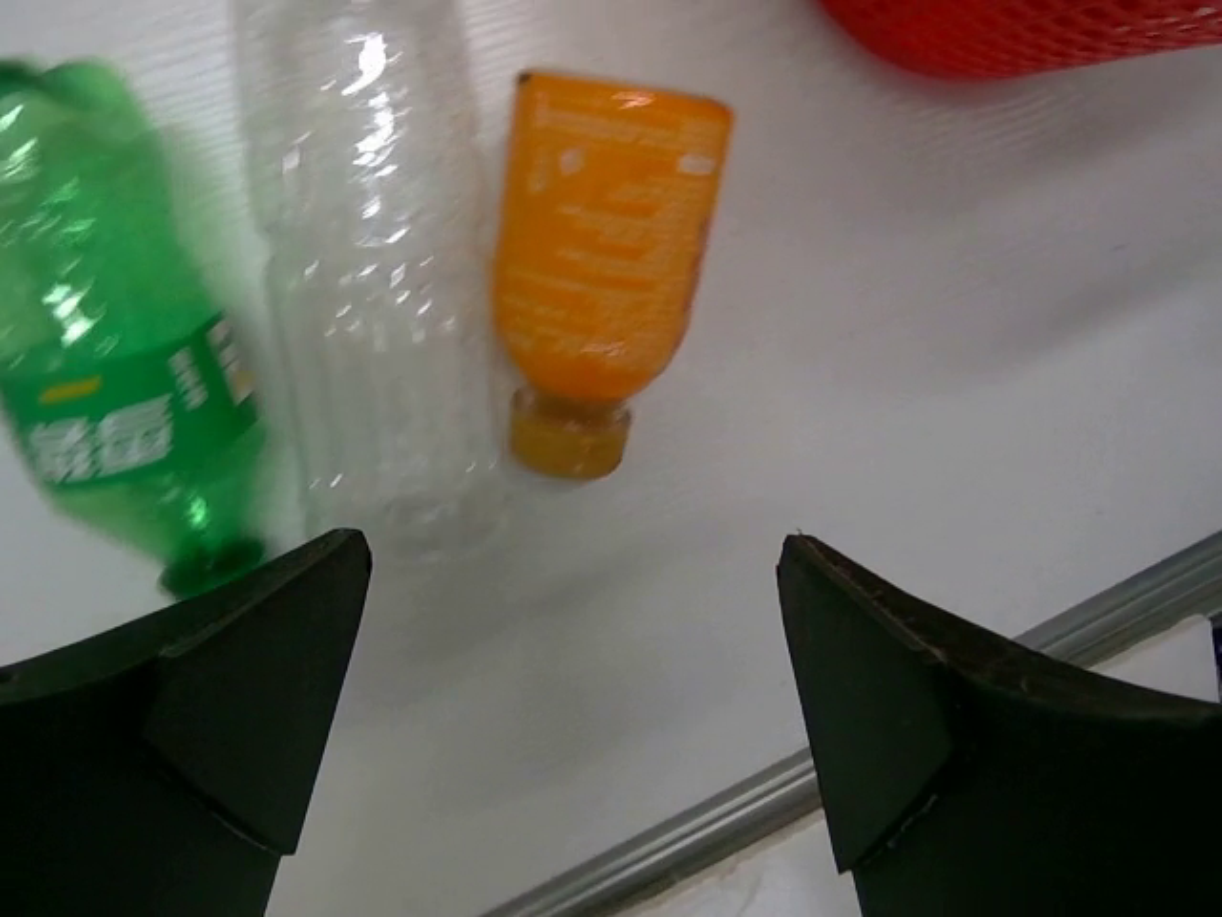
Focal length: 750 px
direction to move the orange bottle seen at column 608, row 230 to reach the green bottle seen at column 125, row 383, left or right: left
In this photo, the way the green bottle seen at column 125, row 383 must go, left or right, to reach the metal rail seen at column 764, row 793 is right.
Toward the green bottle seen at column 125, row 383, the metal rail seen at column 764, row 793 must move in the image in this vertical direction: up.
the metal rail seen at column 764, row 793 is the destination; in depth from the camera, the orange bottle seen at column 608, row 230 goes farther
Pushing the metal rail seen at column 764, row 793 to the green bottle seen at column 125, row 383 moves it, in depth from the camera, closer
